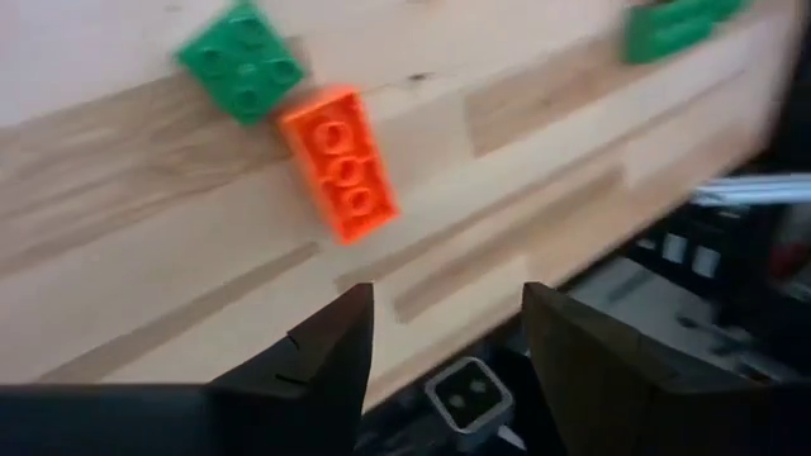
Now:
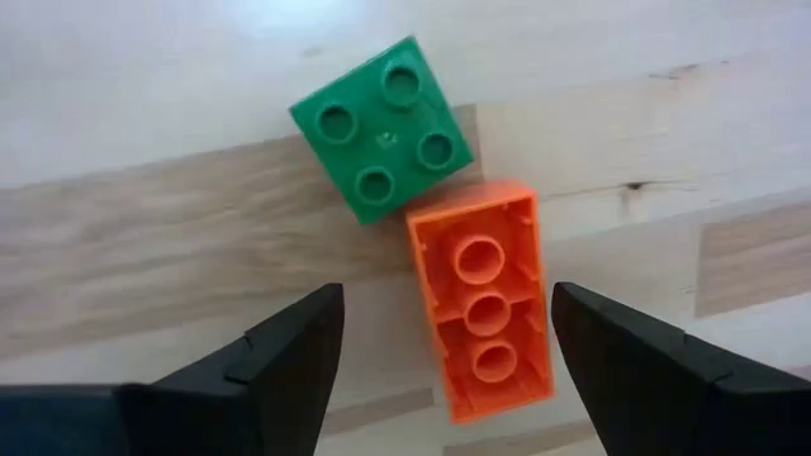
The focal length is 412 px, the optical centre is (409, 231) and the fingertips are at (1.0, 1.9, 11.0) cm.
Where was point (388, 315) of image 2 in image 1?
[277, 192]
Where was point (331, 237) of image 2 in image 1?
[221, 144]
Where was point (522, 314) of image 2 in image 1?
[370, 168]
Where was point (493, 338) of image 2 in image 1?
[355, 186]
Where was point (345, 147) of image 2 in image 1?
[221, 77]
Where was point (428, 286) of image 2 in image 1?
[310, 160]
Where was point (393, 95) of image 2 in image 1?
[249, 38]
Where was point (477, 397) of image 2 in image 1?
[355, 226]
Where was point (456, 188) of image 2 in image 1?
[300, 95]
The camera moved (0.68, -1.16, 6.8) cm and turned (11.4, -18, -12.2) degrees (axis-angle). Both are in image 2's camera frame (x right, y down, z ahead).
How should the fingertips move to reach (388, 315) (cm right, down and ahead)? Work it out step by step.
In image 1: (277, 192)
Lens distortion: small
Without the rotation = (277, 192) rotated by (-11.4, 18, 12.2) degrees = (412, 262)
Shift in y = 262 - 315 = -53 px
Pixels from centre = 262 - 231 = 31 px
Depth = (focal length * move down - pixels from centre * move ahead) / shift = (412 * (-1.16) - 31 * 6.8) / (-53) = (-477.92 - 210.8) / (-53) = -688.72 / (-53) = 13.0 cm
Right of the camera = (x - centre x) * depth / focal length = (388 - 409) * 13.0 / 412 = -0.7 cm
Down from the camera = (y - centre y) * depth / focal length = (315 - 231) * 13.0 / 412 = 2.7 cm
From the fingertips = (right, down, depth) - fingertips = (-0.7, 2.7, 13.0) - (1.0, 1.9, 11.0) = (-1.7, 0.8, 2.0) cm
If I closed now, would that point be between the fingertips? no
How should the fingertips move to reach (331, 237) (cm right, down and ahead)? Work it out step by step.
In image 1: (221, 144)
Lens distortion: small
Without the rotation = (221, 144) rotated by (-11.4, 18, 12.2) degrees = (376, 210)
Shift in x = 376 - 331 = 45 px
Pixels from centre = 376 - 409 = -33 px
Depth = (focal length * move right - pixels from centre * move ahead) / shift = (412 * 0.68 - (-33) * 6.8) / 45 = (280.16 - (-224.4)) / 45 = 504.56 / 45 = 11.2 cm
Right of the camera = (x - centre x) * depth / focal length = (331 - 409) * 11.2 / 412 = -2.1 cm
Down from the camera = (y - centre y) * depth / focal length = (237 - 231) * 11.2 / 412 = 0.2 cm
From the fingertips = (right, down, depth) - fingertips = (-2.1, 0.2, 11.2) - (1.0, 1.9, 11.0) = (-3.1, -1.7, 0.2) cm
If I closed now, would that point be between the fingertips? maybe
